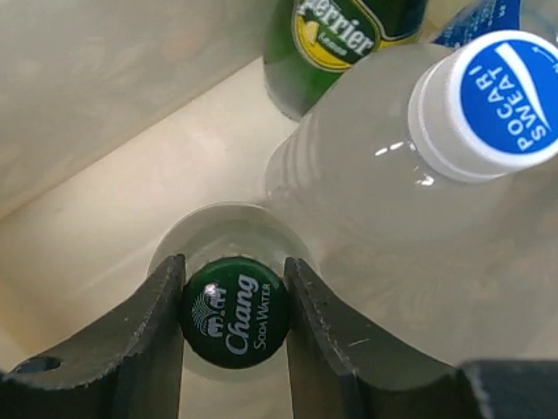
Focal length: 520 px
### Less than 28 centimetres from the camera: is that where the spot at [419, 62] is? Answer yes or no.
Yes

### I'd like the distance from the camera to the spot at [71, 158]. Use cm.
About 27.6 centimetres

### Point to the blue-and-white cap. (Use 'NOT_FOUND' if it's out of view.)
[498, 102]

